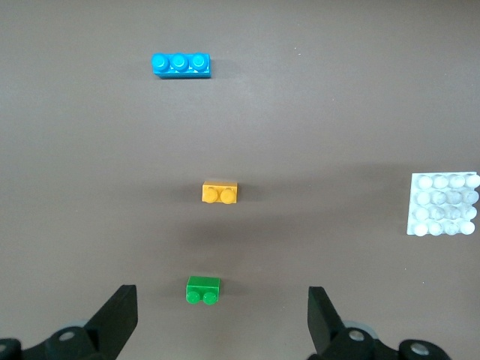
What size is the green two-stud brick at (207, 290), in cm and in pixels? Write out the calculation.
Physical size ≈ 6.4 cm
Endpoints: (186, 289), (219, 291)
Size in the image = √((219 − 186)² + (291 − 289)²) = 33 px
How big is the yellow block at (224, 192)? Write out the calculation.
Physical size ≈ 6.0 cm
Endpoints: (203, 192), (236, 193)
Size in the image = √((236 − 203)² + (193 − 192)²) = 33 px
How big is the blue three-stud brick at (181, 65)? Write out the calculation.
Physical size ≈ 9.3 cm
Endpoints: (152, 66), (209, 65)
Size in the image = √((209 − 152)² + (66 − 65)²) = 57 px
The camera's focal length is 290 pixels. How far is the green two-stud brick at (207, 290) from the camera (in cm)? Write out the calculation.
Depth = focal length × physical size / size in the image = 290 × 6.4 / 33 = 56.2 cm
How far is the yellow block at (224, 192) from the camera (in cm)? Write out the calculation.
Depth = focal length × physical size / size in the image = 290 × 6.0 / 33 = 52.7 cm
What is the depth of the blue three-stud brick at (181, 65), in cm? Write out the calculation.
Depth = focal length × physical size / size in the image = 290 × 9.3 / 57 = 47.3 cm
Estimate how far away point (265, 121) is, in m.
0.54
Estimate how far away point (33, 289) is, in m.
0.59
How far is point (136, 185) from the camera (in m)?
0.56
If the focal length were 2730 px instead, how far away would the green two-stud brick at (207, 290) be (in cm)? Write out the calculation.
Depth = focal length × physical size / size in the image = 2730 × 6.4 / 33 = 529.5 cm
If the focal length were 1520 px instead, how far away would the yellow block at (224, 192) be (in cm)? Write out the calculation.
Depth = focal length × physical size / size in the image = 1520 × 6.0 / 33 = 276.4 cm
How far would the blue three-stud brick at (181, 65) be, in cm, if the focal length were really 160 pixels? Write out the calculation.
Depth = focal length × physical size / size in the image = 160 × 9.3 / 57 = 26.1 cm
